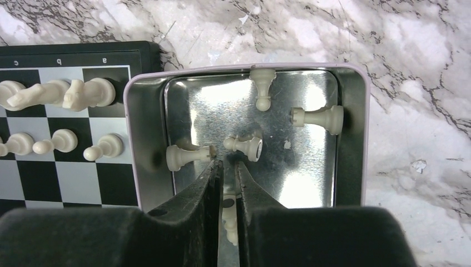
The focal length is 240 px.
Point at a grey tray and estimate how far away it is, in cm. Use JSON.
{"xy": [190, 107], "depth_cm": 16.3}
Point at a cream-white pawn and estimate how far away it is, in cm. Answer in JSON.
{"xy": [63, 142], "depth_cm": 15.7}
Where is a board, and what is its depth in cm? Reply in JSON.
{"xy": [51, 180], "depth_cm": 17.4}
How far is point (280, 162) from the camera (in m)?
0.163
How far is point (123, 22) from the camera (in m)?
0.160
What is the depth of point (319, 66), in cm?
10.7
